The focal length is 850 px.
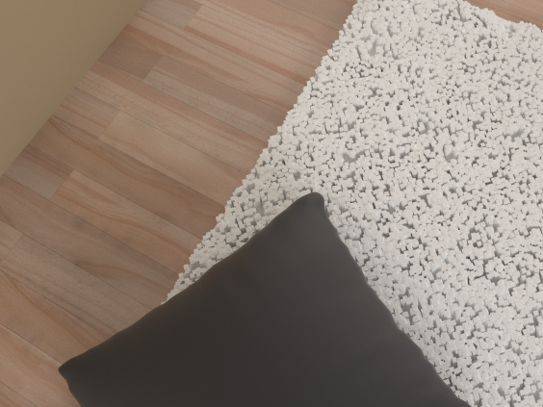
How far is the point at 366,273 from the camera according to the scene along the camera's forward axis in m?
1.75

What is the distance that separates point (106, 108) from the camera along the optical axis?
204 centimetres

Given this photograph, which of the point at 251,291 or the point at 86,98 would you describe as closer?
the point at 251,291

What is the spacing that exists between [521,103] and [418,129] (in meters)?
0.24

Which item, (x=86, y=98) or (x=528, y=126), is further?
(x=86, y=98)

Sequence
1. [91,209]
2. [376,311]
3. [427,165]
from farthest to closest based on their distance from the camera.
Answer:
[91,209] > [427,165] > [376,311]

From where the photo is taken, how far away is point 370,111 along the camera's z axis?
1.88m

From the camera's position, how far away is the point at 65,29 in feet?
6.38

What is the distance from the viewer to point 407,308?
67.8 inches

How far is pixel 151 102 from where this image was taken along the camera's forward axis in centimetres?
203

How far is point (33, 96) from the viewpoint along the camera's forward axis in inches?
77.5

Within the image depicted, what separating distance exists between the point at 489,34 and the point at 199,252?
820 mm

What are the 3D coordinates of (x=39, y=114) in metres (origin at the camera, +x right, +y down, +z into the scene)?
(-0.53, -0.21, 2.02)

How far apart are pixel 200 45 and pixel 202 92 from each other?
0.14 meters

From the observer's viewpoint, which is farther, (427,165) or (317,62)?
(317,62)

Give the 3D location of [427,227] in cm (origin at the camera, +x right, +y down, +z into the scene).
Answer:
(32, 5, 176)

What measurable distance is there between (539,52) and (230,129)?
73 cm

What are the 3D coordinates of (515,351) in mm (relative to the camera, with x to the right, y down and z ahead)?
(464, 280, 1651)

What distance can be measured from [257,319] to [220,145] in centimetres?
53

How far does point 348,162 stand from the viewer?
6.17 feet

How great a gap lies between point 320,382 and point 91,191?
0.74m

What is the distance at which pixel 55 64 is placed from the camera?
6.48ft

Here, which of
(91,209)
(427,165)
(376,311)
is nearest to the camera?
(376,311)
